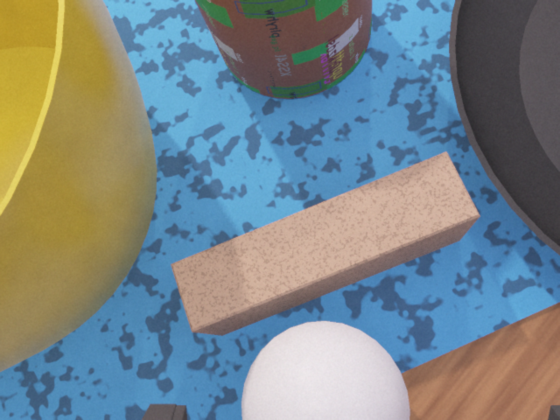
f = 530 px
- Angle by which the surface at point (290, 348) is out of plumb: 40 deg
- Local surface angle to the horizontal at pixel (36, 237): 87 deg
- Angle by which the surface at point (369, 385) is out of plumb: 53 deg
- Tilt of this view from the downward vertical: 18 deg
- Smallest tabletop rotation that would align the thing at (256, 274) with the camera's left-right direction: 21 deg
